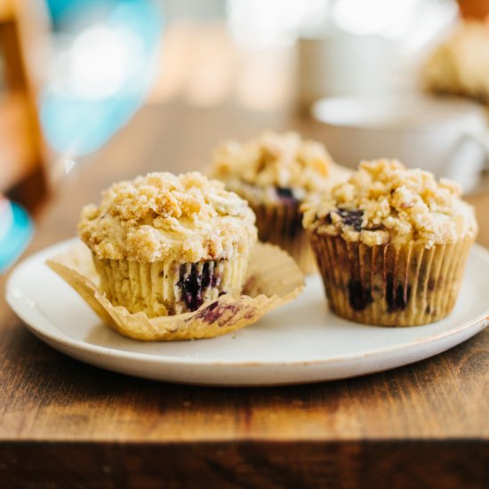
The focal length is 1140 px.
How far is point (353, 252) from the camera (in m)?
0.476
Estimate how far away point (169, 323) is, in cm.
44.8
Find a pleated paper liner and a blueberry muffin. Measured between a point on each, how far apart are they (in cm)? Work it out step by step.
Pleated paper liner: pixel (201, 322), depth ≈ 45.1 cm
Blueberry muffin: pixel (169, 242), depth ≈ 45.4 cm
Difference across the image ≈ 3.4 cm
Depth difference = 45.4 - 45.1 = 0.3 cm
Straight-line distance = √(difference across the image² + depth difference²) = √(3.4² + 0.3²) = 3.4 cm
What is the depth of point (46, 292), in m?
0.509
